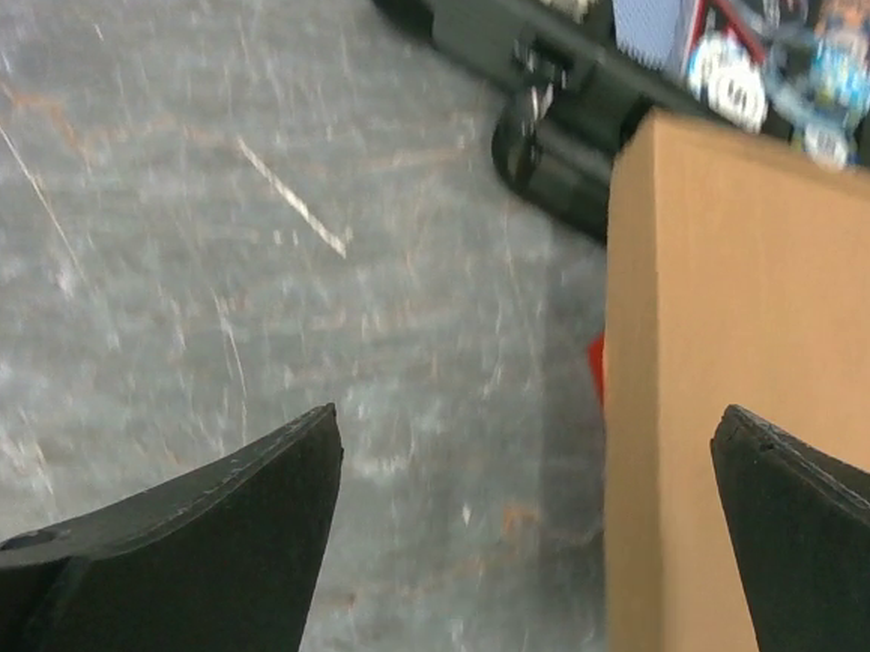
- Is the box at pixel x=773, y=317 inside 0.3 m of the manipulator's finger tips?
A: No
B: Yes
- B
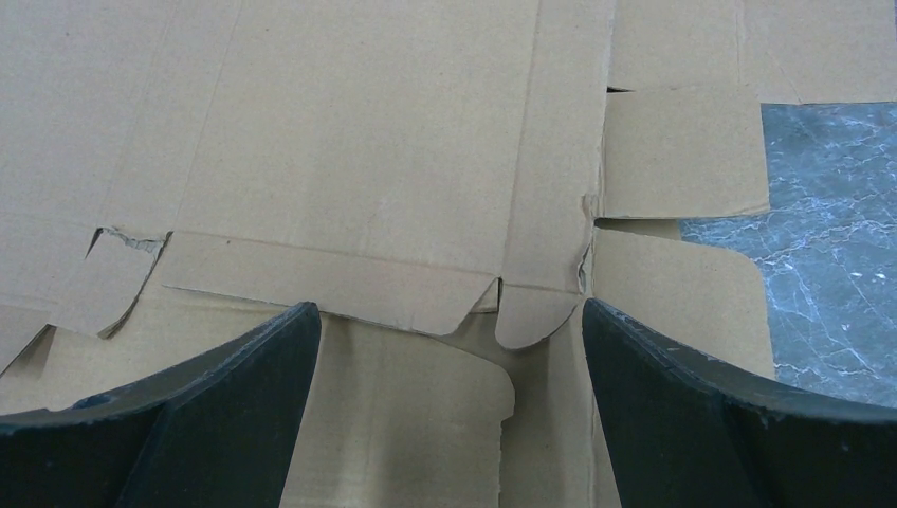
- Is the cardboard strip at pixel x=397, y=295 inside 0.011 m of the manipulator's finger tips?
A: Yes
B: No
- B
